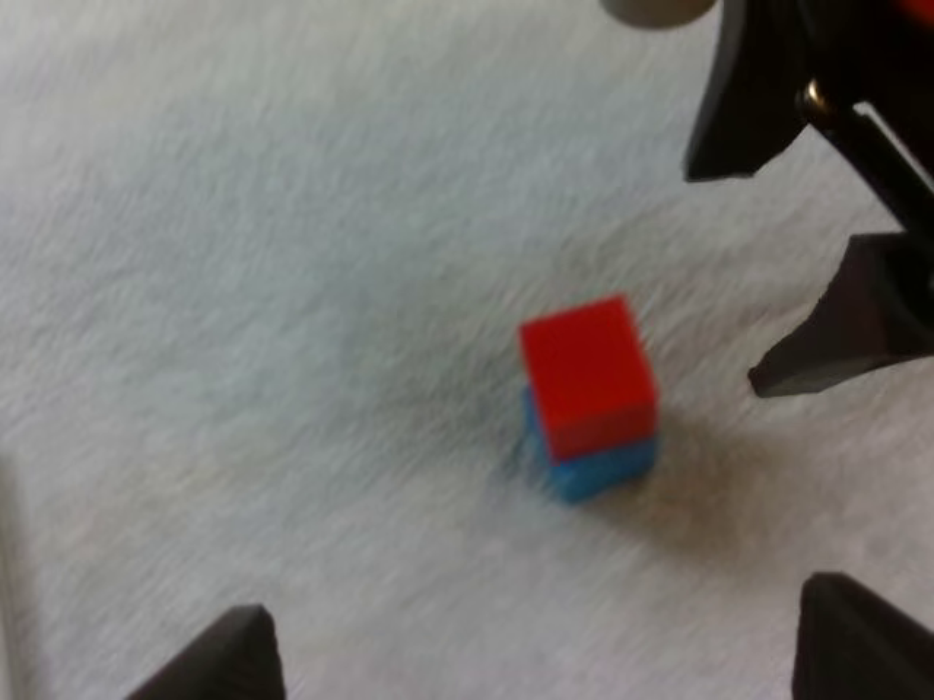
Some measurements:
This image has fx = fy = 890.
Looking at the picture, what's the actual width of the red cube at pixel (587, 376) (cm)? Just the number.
4.2
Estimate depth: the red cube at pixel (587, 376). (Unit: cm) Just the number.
31.3
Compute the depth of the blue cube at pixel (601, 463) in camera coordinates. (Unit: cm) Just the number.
33.6
